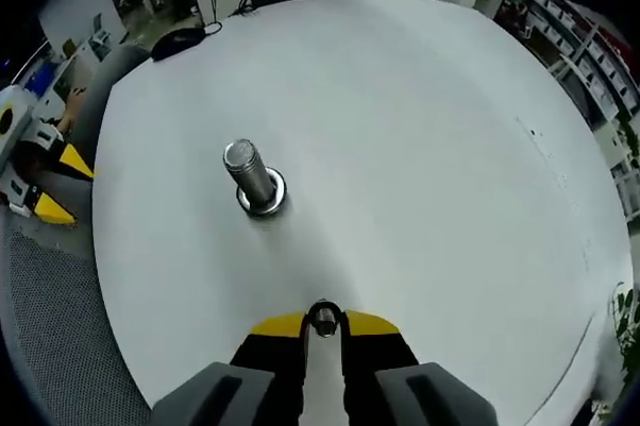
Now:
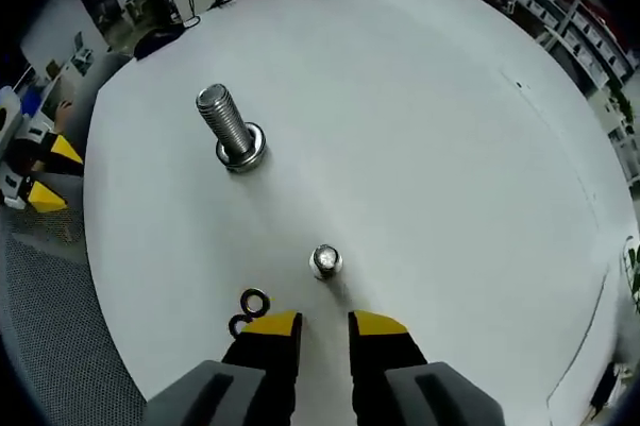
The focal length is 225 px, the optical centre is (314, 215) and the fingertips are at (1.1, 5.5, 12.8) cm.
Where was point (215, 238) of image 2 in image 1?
[231, 279]
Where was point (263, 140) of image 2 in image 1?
[284, 189]
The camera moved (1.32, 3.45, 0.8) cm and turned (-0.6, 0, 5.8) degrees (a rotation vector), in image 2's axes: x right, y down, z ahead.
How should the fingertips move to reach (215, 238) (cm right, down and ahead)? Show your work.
In image 1: (231, 279)
Lens distortion: too large to triangulate
Depth: about 14.3 cm
Right of the camera: about -6.8 cm
Down from the camera: about 1.6 cm
From the fingertips = (right, down, depth) - fingertips = (-6.8, 1.6, 14.3) - (1.1, 5.5, 12.8) = (-7.9, -3.9, 1.5) cm
Between the fingers? no
